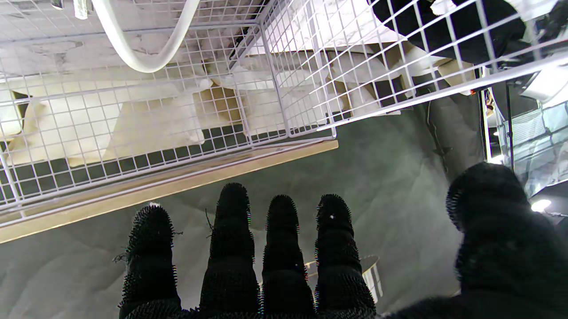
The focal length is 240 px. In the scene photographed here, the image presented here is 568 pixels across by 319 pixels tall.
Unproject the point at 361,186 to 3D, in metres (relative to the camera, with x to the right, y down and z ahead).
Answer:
(0.307, 0.088, 0.896)

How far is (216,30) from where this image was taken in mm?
331

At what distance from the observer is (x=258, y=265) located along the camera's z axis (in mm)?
722

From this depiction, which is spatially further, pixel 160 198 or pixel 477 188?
pixel 160 198

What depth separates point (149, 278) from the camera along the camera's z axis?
85 millimetres

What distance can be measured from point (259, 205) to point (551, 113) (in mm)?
2923

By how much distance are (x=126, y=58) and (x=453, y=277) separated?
1439 mm

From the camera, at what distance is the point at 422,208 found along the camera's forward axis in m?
1.04

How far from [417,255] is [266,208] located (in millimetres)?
703

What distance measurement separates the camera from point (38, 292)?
0.55 meters

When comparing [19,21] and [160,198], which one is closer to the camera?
[19,21]

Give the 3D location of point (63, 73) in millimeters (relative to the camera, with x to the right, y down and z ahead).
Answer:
(-318, -133, 354)

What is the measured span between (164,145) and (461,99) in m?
1.39

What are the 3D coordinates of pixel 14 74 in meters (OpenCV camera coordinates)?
(-0.354, -0.120, 0.318)

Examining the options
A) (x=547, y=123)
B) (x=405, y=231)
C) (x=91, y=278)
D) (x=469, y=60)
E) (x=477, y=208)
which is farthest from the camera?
(x=547, y=123)

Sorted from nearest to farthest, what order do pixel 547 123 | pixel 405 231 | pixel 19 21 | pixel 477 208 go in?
1. pixel 477 208
2. pixel 19 21
3. pixel 405 231
4. pixel 547 123

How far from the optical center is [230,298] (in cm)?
7.9

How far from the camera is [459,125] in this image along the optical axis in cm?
122.2

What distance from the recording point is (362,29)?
18.26 inches

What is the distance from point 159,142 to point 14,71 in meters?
0.36

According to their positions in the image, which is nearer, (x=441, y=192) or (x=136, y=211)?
(x=136, y=211)

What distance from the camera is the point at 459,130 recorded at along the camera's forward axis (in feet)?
4.01

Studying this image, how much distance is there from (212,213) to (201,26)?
50.4cm
